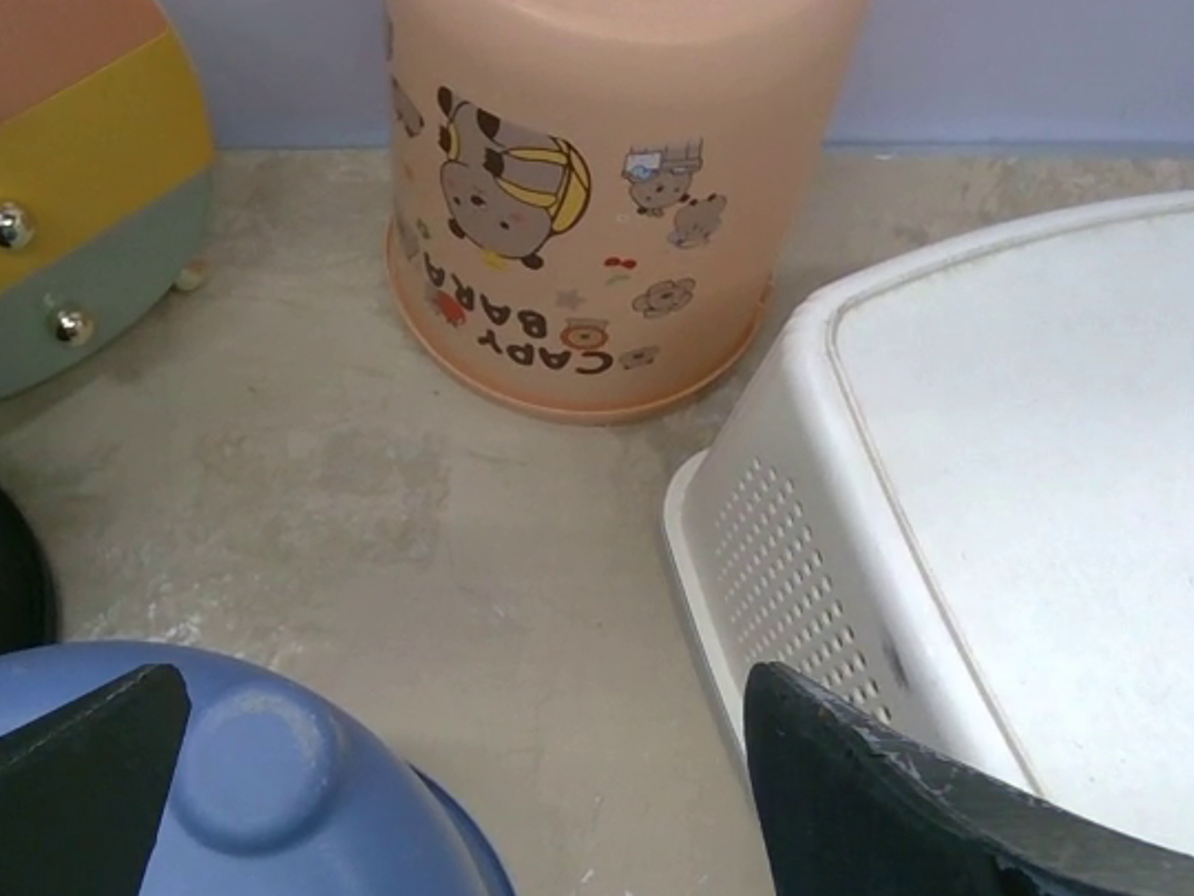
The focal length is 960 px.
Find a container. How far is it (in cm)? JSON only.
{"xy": [609, 111], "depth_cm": 36.4}
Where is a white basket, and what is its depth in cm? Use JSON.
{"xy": [1084, 425], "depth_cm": 34.7}
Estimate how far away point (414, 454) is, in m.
0.545
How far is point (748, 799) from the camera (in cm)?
47.6
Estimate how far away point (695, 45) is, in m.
0.348
